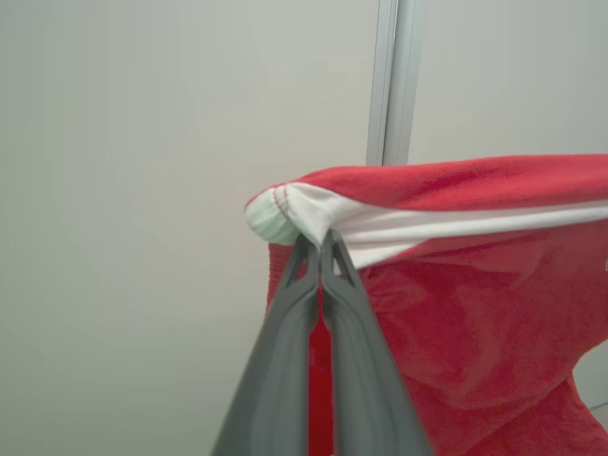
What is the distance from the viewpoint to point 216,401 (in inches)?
18.37

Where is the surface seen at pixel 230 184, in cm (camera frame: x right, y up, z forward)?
(-9.3, 5.6, 40.1)

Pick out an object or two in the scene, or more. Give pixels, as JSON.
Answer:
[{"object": "garment", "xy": [492, 329]}]

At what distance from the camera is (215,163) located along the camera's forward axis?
0.39 metres

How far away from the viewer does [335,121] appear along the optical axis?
1.353 ft

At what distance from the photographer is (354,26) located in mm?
388

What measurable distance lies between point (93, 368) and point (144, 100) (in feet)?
1.13

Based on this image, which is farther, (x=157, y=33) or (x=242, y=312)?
(x=242, y=312)

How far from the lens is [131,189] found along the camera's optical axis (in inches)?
14.81

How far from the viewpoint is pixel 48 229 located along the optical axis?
14.47 inches

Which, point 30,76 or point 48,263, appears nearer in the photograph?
point 30,76

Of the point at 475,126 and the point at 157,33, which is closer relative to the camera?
the point at 157,33

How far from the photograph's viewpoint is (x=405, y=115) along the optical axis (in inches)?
17.16

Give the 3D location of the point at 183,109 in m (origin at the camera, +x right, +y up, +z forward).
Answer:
(-0.140, 0.139, 0.367)

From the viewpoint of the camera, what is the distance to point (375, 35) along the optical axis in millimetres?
396

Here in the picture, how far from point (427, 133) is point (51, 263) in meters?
0.52

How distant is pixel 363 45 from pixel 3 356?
1.958 ft

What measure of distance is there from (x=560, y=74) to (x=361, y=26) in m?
0.36
